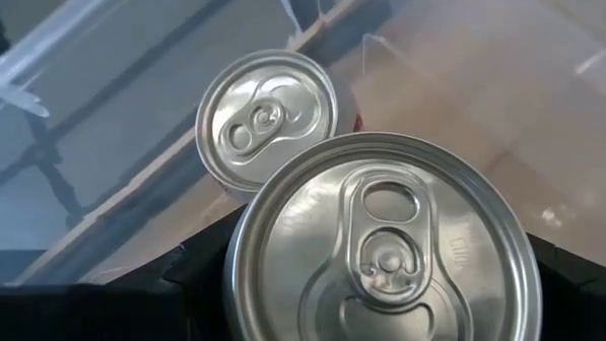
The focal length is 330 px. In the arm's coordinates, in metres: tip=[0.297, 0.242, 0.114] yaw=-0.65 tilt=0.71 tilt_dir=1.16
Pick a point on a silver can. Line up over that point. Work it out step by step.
Silver can: pixel (381, 242)
Spot straight below the gripper: (358, 218)
Gap right in the picture ≈ 0.009 m
Gap up in the picture ≈ -0.011 m
Picture right, in the arm's axes = (cos(yaw), sin(yaw)) = (cos(-0.65), sin(-0.65)) = (0.796, -0.605)
Picture up, in the arm's axes = (-sin(yaw), cos(yaw)) = (0.605, 0.796)
Move = gap right × picture right + gap up × picture up = 0.009 × (0.796, -0.605) + (-0.011) × (0.605, 0.796) = (0.001, -0.014) m
New position = tip + move = (0.297, 0.242) + (0.001, -0.014) = (0.298, 0.228) m
Length of the move = √(0.001² + (-0.014)²) = 0.014 m
Lined up before the move (within 0.02 m)? 0.014 < 0.02, so yes
